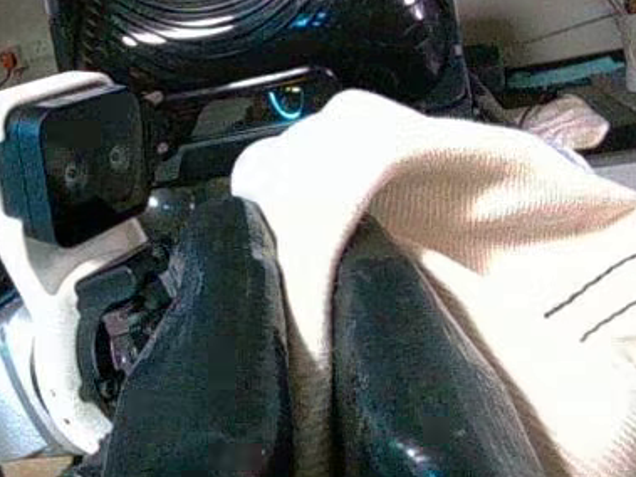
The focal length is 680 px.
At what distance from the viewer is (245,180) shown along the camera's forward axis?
0.099 meters

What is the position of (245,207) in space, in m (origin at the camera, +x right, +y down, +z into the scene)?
(-0.009, -0.004, 0.087)

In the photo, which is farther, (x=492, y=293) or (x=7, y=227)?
(x=7, y=227)

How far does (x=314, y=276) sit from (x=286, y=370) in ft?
0.049

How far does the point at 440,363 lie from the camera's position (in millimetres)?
66

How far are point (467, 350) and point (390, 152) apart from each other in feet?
0.107

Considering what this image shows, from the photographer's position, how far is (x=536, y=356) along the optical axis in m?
0.088

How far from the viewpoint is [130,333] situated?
0.626ft

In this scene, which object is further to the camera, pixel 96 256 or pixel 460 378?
pixel 96 256

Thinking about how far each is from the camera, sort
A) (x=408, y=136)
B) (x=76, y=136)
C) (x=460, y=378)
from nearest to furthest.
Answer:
(x=460, y=378)
(x=408, y=136)
(x=76, y=136)

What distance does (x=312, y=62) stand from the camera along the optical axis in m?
0.747

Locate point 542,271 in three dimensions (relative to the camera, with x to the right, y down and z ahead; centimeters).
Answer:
(3.5, 0.5, 11.3)

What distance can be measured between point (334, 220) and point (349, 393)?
0.023 m

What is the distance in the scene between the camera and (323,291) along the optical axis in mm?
77

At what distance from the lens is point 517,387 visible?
0.275 feet

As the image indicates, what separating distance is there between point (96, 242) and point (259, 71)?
588 mm

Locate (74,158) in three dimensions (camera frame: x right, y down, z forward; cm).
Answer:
(-6.9, -2.3, 18.6)

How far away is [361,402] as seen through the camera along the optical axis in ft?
0.211

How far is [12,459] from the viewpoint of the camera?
240mm

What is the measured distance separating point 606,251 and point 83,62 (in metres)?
0.808

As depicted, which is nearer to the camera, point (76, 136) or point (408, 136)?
point (408, 136)

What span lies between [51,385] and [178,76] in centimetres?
63.0

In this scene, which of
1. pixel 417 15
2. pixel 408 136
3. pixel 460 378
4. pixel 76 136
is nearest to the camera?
pixel 460 378
